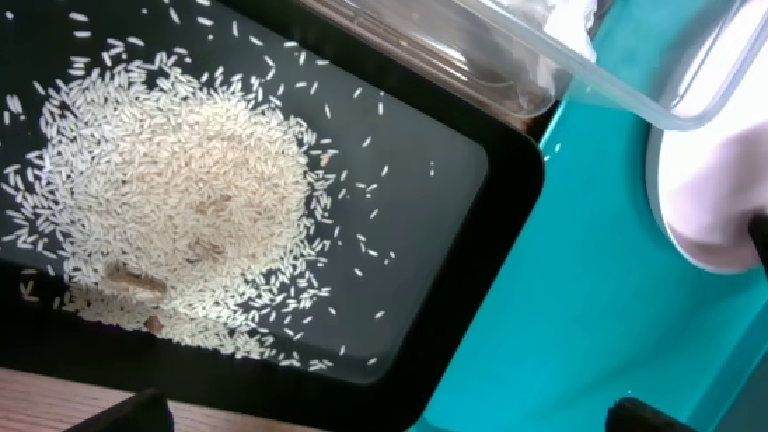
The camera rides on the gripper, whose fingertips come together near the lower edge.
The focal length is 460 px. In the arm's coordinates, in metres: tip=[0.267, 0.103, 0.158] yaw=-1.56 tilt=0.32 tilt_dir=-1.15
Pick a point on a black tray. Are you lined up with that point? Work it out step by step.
Black tray: pixel (363, 400)
Spot straight below the gripper: (300, 219)
Error right in the picture ≈ 0.031 m
Error up in the picture ≈ -0.117 m
Picture right, in the arm's axes = (cos(yaw), sin(yaw)) = (cos(-1.56), sin(-1.56)) = (0.011, -1.000)
Picture up, in the arm's axes = (-sin(yaw), cos(yaw)) = (1.000, 0.011)
Move = error right × picture right + error up × picture up = 0.031 × (0.011, -1.000) + (-0.117) × (1.000, 0.011) = (-0.117, -0.032) m
Target = tip + move = (0.267, 0.103) + (-0.117, -0.032) = (0.150, 0.071) m
Length of the move = √((-0.117)² + (-0.032)²) = 0.121 m
Lined up (within 0.02 m)? 0.121 ≥ 0.02, so no
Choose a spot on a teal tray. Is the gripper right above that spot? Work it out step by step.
Teal tray: pixel (606, 324)
Spot straight below the gripper: (300, 219)
Error right in the picture ≈ 0.221 m
Error up in the picture ≈ -0.097 m
Picture right, in the arm's axes = (cos(yaw), sin(yaw)) = (cos(-1.56), sin(-1.56)) = (0.011, -1.000)
Picture up, in the arm's axes = (-sin(yaw), cos(yaw)) = (1.000, 0.011)
Move = error right × picture right + error up × picture up = 0.221 × (0.011, -1.000) + (-0.097) × (1.000, 0.011) = (-0.095, -0.222) m
Target = tip + move = (0.267, 0.103) + (-0.095, -0.222) = (0.172, -0.119) m
Length of the move = √((-0.095)² + (-0.222)²) = 0.241 m
Lined up (within 0.02 m)? 0.241 ≥ 0.02, so no
